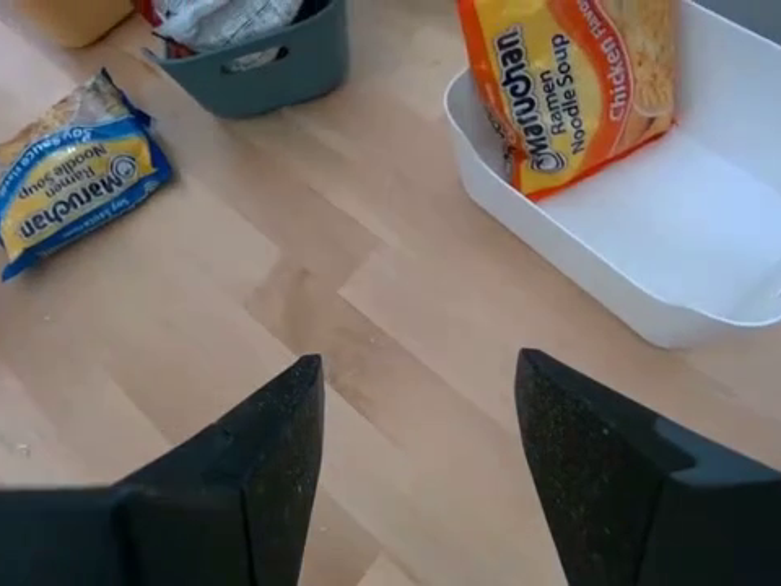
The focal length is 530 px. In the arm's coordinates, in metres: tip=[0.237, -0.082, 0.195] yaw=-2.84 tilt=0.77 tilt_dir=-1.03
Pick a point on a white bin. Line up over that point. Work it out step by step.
White bin: pixel (695, 230)
Spot straight below the gripper: (472, 461)
Offset right in the image ≈ 0.143 m
Offset up in the image ≈ 0.132 m
Image right, in the arm's axes = (cos(yaw), sin(yaw)) = (cos(-2.84), sin(-2.84)) = (-0.955, -0.297)
Image up, in the arm's axes = (-sin(yaw), cos(yaw)) = (0.297, -0.955)
Move = offset right · image right + offset up · image up = 0.143 · (-0.955, -0.297) + 0.132 · (0.297, -0.955) = (-0.097, -0.169) m
Target = tip + move = (0.237, -0.082) + (-0.097, -0.169) = (0.140, -0.251) m
Length of the move = √((-0.097)² + (-0.169)²) = 0.195 m
Lined up to begin with (within 0.02 m)? 0.195 ≥ 0.02, so no
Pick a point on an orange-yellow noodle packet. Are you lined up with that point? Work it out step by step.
Orange-yellow noodle packet: pixel (563, 82)
Spot straight below the gripper: (472, 461)
Offset right in the image ≈ 0.066 m
Offset up in the image ≈ 0.194 m
Image right, in the arm's axes = (cos(yaw), sin(yaw)) = (cos(-2.84), sin(-2.84)) = (-0.955, -0.297)
Image up, in the arm's axes = (-sin(yaw), cos(yaw)) = (0.297, -0.955)
Move = offset right · image right + offset up · image up = 0.066 · (-0.955, -0.297) + 0.194 · (0.297, -0.955) = (-0.005, -0.205) m
Target = tip + move = (0.237, -0.082) + (-0.005, -0.205) = (0.232, -0.287) m
Length of the move = √((-0.005)² + (-0.205)²) = 0.205 m
Lined up (within 0.02 m)? 0.205 ≥ 0.02, so no
